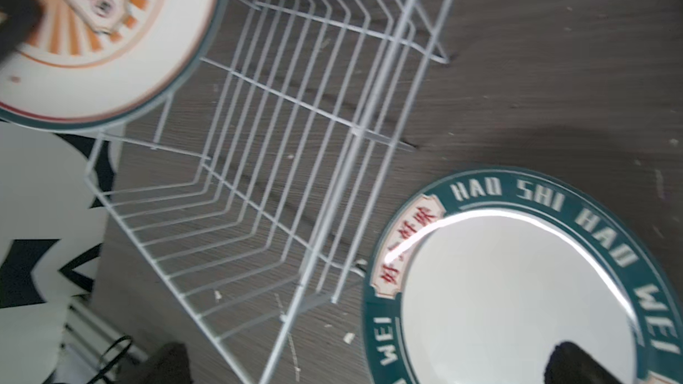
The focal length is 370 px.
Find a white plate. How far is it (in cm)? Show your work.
Position in the image: (511, 269)
Endpoints: (370, 367), (663, 277)
Size in pixels = √((663 − 370)² + (367 − 277)²) = 307 px
Actual size ≈ 17.7 cm
Distance = focal length × actual size ÷ size in pixels = 370 × 17.7 ÷ 307 = 21.3 cm
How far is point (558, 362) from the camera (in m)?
0.091
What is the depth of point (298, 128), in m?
0.397
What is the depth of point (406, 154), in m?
0.322
